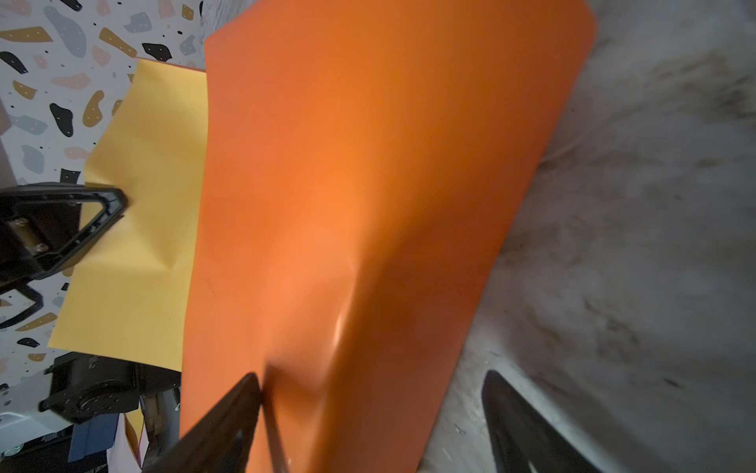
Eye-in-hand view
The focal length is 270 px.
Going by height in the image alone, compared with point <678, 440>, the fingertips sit higher.
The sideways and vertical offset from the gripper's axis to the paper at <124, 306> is 21.0cm to the left and 6.1cm down.
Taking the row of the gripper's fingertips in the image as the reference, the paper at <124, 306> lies above it.
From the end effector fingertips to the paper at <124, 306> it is 24.4cm.
